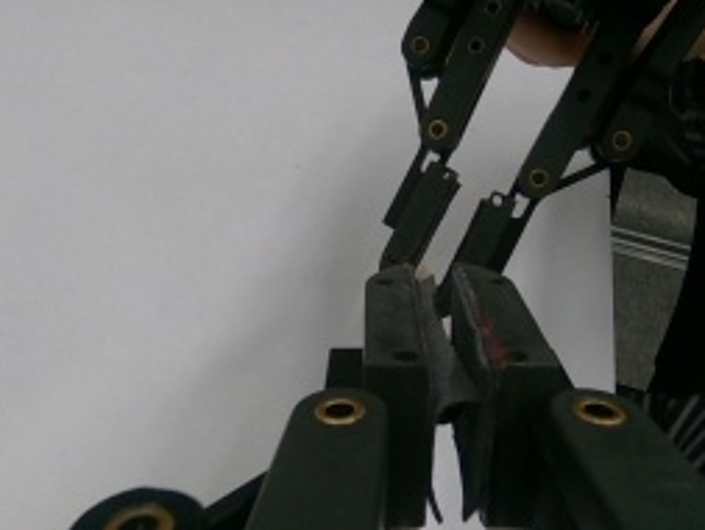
**Question:** checking depth order, pixel x=486, y=93 or pixel x=26, y=389 nearer the camera? Answer in JSON.
**Answer:** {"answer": "pixel x=26, y=389"}

**Question:** Depth reading at pixel x=606, y=361? (Unit: cm) Answer in JSON.
**Answer:** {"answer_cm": 26}

**Question:** what is distance of pixel x=9, y=327 to the camera
(Unit: cm) Answer in JSON.
**Answer:** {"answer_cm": 24}

**Question:** Given pixel x=12, y=118 and pixel x=249, y=54, return the one farther from the camera. Answer in JSON.
**Answer:** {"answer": "pixel x=249, y=54"}

**Question:** Camera-to-pixel x=101, y=9 range? (Unit: cm) Answer in JSON.
**Answer:** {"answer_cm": 43}

